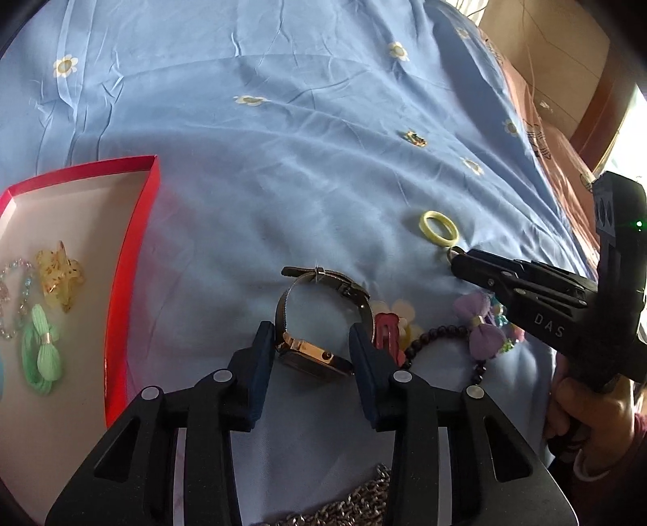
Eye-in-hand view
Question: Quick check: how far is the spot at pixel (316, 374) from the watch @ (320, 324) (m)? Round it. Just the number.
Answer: 0.03

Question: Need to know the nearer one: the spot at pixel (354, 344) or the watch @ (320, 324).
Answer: spot at pixel (354, 344)

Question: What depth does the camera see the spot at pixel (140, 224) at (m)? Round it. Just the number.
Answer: 0.14

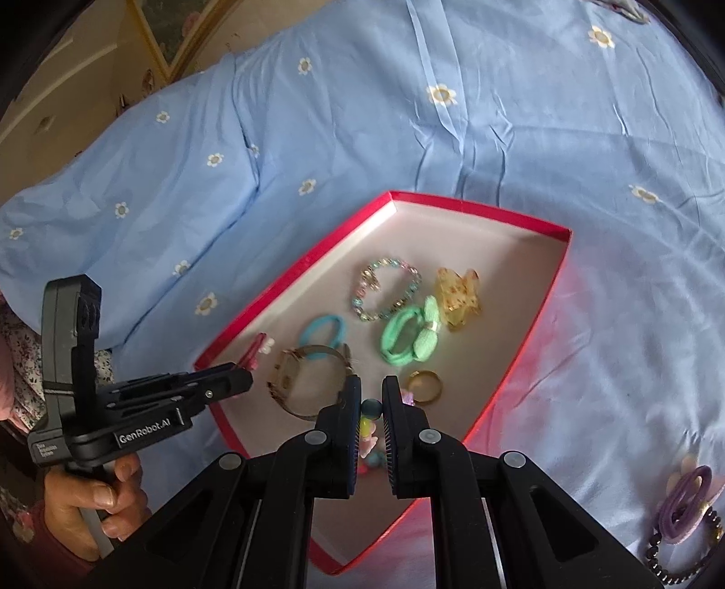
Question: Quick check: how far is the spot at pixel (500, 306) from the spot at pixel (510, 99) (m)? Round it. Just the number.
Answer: 0.35

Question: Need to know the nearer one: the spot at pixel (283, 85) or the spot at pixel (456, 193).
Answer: spot at pixel (456, 193)

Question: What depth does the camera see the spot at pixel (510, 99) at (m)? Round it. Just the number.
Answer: 0.28

